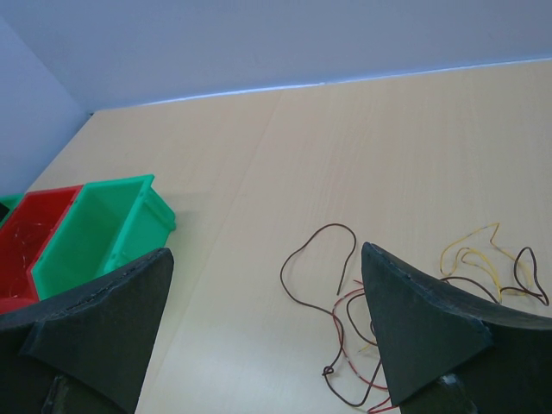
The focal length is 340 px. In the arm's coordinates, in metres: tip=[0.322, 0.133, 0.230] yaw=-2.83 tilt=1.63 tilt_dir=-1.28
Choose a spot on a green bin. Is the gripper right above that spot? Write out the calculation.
Green bin: pixel (129, 228)
Going straight down, the gripper lands at: (350, 389)
Error right in the picture: about -0.216 m
Error up in the picture: about 0.170 m
Picture right, in the arm's axes = (cos(yaw), sin(yaw)) = (cos(-2.83), sin(-2.83)) = (-0.952, -0.307)
Picture up, in the arm's axes = (-sin(yaw), cos(yaw)) = (0.307, -0.952)
Move = error right * picture right + error up * picture up = -0.216 * (-0.952, -0.307) + 0.170 * (0.307, -0.952) = (0.258, -0.096) m
New position = tip + move = (0.322, 0.133) + (0.258, -0.096) = (0.580, 0.037) m
Distance to move = sqrt(0.258^2 + (-0.096)^2) = 0.275 m
Lined up (within 0.02 m)? 0.275 >= 0.02, so no
